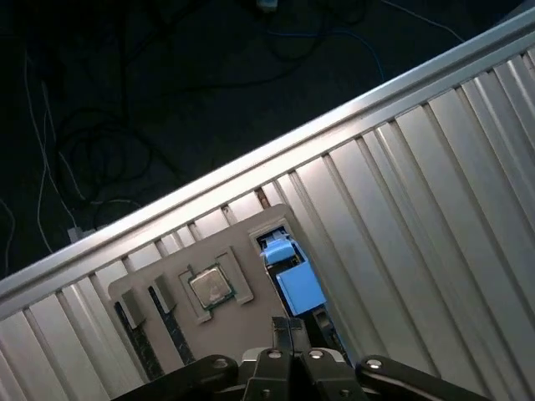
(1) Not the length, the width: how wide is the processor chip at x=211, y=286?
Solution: 3.4 cm
